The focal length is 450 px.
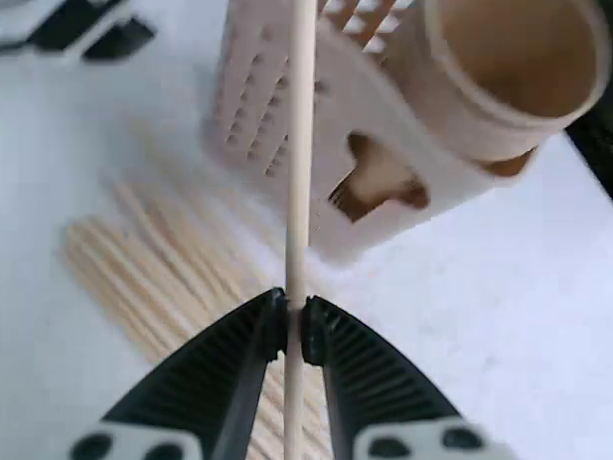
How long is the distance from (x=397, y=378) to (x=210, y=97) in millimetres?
280

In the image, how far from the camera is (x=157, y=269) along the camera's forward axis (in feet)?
0.892

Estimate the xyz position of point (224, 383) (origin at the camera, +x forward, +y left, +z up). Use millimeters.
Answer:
(92, 17, -31)

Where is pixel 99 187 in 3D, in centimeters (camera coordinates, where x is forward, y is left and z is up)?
(27.7, 12.8, 2.6)

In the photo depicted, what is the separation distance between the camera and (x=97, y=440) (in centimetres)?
7.4

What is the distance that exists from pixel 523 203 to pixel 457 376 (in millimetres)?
176

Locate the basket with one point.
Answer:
[274, 121]

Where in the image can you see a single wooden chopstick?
(300, 141)

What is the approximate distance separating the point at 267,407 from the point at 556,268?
0.947 feet

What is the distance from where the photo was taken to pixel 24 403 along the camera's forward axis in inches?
9.22

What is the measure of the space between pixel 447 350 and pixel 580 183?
0.244 metres

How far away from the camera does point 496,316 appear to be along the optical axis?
0.364 m

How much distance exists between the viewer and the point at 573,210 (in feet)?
1.434

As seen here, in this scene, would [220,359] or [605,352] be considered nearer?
[220,359]

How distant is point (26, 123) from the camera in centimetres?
27.3

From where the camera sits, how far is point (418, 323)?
1.102ft

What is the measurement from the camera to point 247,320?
0.380 ft

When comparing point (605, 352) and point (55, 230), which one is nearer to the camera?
point (55, 230)
